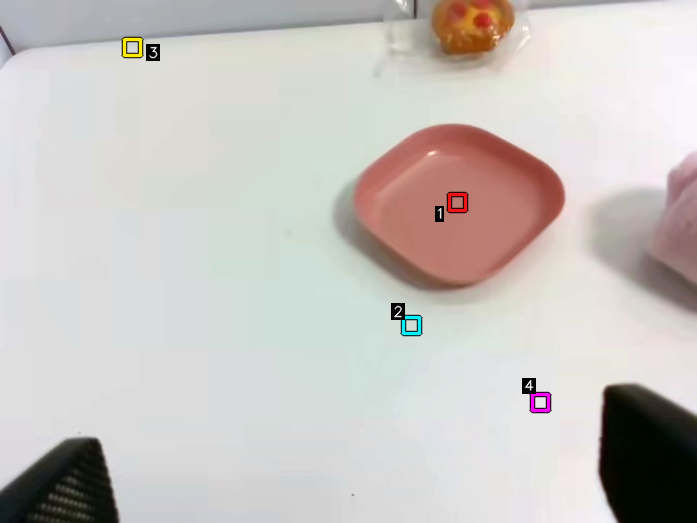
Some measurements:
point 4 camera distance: 0.36 m
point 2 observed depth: 0.40 m
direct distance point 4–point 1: 0.19 m
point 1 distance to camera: 0.48 m
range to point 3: 0.68 m
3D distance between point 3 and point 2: 0.52 m
